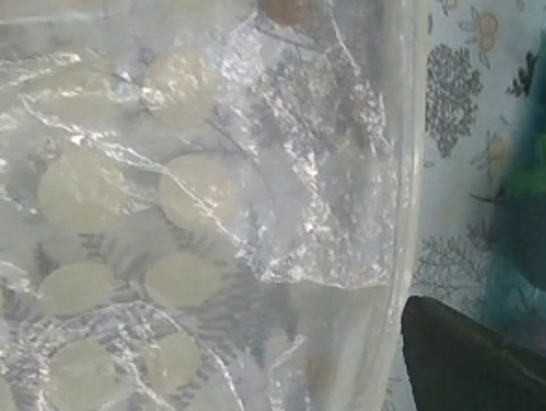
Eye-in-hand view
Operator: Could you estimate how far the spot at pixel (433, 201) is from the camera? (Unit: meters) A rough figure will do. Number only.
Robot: 0.35
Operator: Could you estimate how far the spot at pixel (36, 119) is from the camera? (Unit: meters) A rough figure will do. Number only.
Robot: 0.25
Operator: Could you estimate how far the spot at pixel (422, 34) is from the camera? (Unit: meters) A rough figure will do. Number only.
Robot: 0.32
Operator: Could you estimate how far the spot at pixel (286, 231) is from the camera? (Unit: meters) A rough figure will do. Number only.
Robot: 0.31
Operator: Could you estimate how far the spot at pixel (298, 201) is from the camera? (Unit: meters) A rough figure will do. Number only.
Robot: 0.31
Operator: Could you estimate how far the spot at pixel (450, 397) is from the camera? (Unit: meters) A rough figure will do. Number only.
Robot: 0.13
